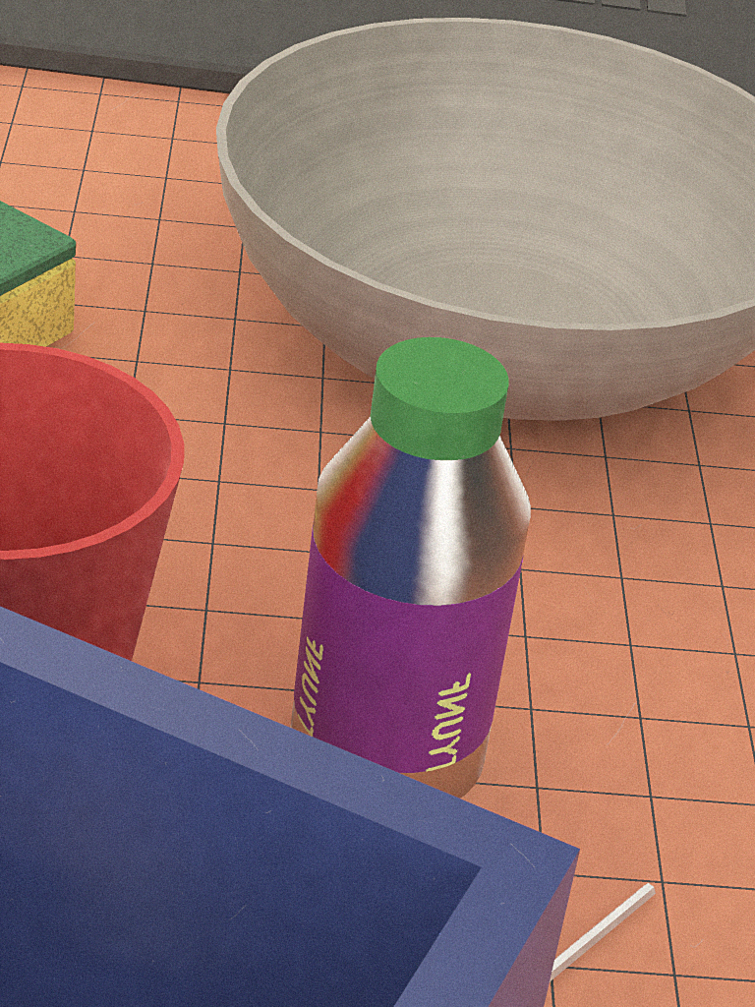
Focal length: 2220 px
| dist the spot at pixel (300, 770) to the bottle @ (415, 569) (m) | 0.120 |
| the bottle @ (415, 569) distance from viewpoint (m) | 0.499 |
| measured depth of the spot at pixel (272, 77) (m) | 0.719 |
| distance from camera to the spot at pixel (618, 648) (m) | 0.606 |
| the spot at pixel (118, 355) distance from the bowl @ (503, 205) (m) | 0.156 |
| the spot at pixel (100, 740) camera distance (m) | 0.398 |
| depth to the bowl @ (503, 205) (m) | 0.767 |
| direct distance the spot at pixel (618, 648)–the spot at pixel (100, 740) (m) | 0.238 |
